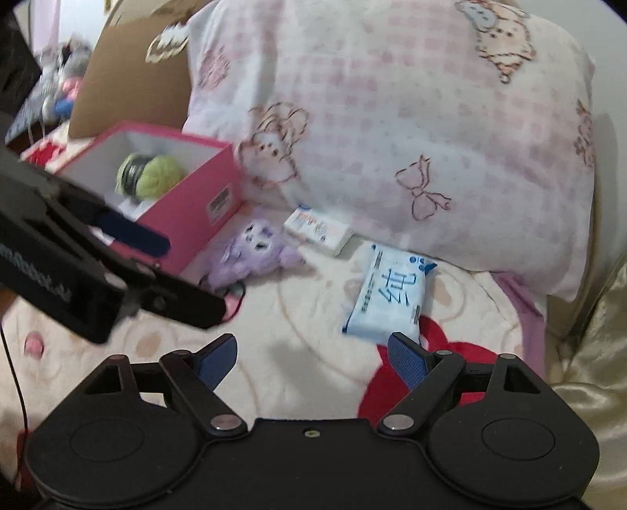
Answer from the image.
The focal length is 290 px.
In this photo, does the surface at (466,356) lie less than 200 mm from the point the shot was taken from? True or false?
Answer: False
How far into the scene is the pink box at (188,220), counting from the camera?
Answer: 323 mm
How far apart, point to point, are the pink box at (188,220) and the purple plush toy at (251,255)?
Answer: 90 mm
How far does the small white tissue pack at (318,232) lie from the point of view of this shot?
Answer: 362 mm
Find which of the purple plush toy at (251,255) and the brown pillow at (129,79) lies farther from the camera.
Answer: The brown pillow
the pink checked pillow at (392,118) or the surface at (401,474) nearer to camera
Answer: The surface at (401,474)
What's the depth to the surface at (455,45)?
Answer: 241 mm
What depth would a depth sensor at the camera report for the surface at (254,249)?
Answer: 324 mm
